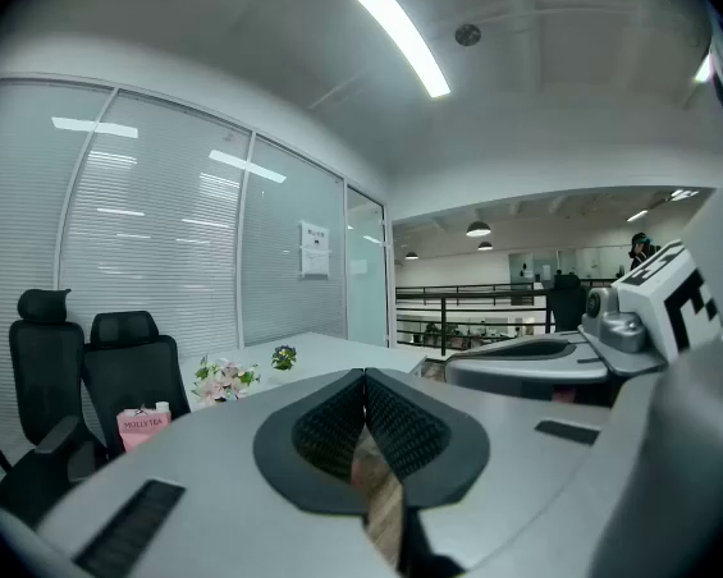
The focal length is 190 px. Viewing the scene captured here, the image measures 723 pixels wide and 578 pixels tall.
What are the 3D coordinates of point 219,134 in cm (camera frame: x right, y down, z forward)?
(-102.2, -108.7, 94.6)

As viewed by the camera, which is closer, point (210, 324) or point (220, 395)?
point (220, 395)

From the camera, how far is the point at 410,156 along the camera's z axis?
2.649 m

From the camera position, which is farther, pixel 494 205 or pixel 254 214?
pixel 494 205

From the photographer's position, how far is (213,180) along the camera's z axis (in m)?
0.977

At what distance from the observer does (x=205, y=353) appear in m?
0.973

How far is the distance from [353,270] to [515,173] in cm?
237.7

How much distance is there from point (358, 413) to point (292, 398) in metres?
0.042

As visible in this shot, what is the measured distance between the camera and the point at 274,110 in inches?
49.38

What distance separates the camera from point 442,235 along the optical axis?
469.5cm

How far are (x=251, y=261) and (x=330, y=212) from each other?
0.984m

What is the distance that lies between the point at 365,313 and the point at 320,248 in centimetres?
103.6

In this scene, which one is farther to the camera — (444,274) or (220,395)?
(444,274)

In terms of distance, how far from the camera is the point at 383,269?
2.763 m

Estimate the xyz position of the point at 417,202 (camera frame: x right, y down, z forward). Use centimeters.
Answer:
(84.2, -128.3, 264.7)

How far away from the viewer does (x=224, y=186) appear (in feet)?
3.427

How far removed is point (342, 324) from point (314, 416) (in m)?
1.952

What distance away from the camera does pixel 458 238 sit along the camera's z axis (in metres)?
4.501

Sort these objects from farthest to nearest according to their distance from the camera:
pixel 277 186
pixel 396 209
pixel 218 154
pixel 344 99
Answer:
pixel 396 209 → pixel 344 99 → pixel 277 186 → pixel 218 154

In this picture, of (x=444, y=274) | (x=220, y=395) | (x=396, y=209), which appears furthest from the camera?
(x=444, y=274)

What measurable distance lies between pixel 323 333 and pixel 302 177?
1476mm

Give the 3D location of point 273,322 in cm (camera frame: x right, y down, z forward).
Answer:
(-66.4, 26.1, 137.8)

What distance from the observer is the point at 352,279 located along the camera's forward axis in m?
2.214
